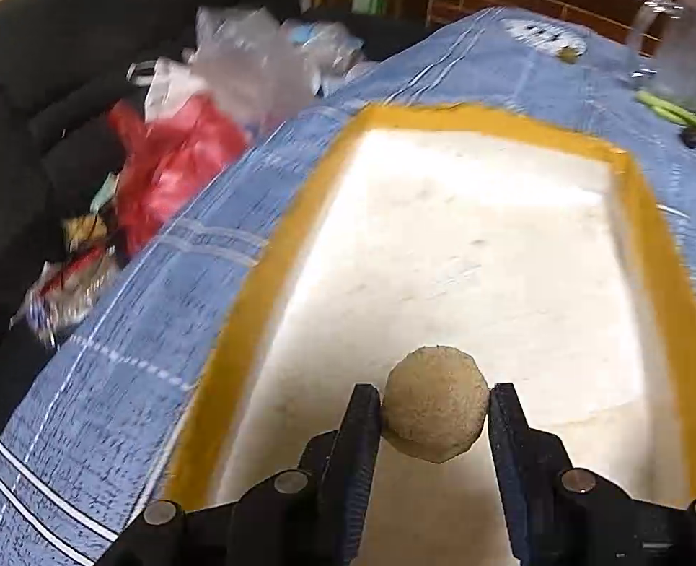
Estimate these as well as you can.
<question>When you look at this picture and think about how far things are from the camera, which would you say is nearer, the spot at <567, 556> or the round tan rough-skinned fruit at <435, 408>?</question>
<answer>the spot at <567, 556></answer>
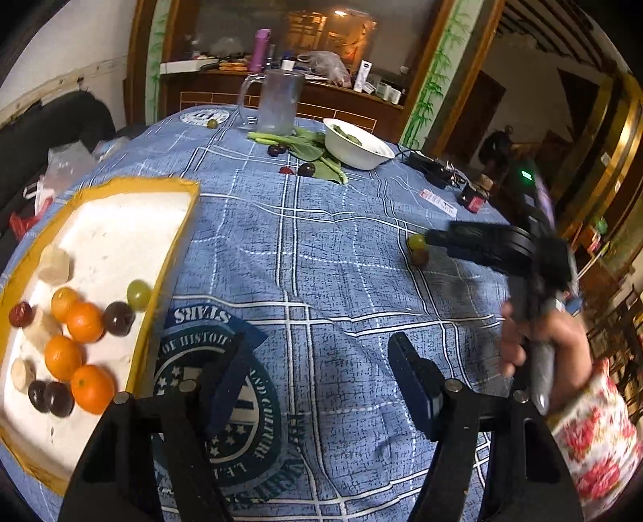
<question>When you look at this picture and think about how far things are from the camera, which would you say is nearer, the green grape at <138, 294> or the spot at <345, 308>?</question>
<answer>the green grape at <138, 294></answer>
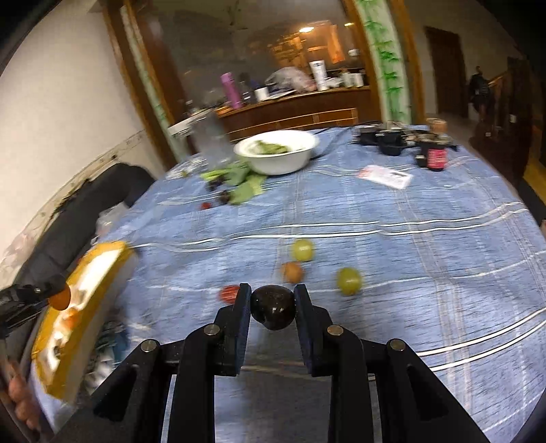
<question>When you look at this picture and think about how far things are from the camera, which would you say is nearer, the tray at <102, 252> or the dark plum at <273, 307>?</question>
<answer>the dark plum</answer>
